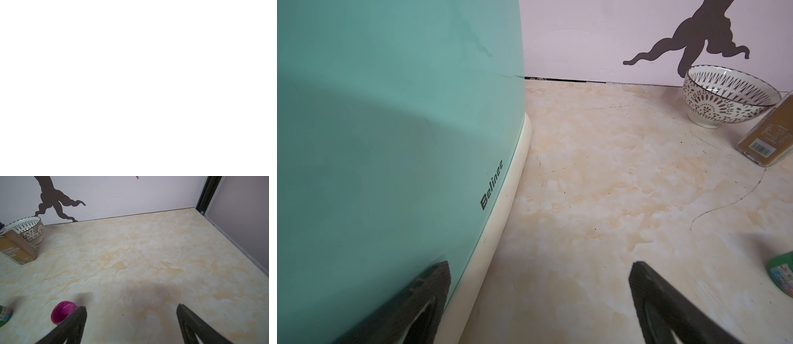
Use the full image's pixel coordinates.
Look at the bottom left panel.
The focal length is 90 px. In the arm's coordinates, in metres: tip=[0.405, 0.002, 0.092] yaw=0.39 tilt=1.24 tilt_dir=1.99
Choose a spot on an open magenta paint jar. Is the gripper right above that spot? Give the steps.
Open magenta paint jar: at (63, 312)
Spot straight below the gripper: (136, 327)
Error right in the image ~ -0.116 m
Error up in the image ~ 0.017 m
Image right, in the arm's axes = (cos(yaw), sin(yaw)) = (cos(0.39), sin(0.39)) = (0.925, 0.380)
Image up, in the arm's axes = (-sin(yaw), cos(yaw)) = (-0.380, 0.925)
Move = error right * image right + error up * image up = -0.116 * (0.925, 0.380) + 0.017 * (-0.380, 0.925) = (-0.114, -0.028) m
Target = tip + move = (0.405, 0.002) + (-0.114, -0.028) = (0.291, -0.026) m
Length of the move = sqrt((-0.114)**2 + (-0.028)**2) = 0.117 m
Lined up (within 0.02 m)? 0.117 >= 0.02, so no
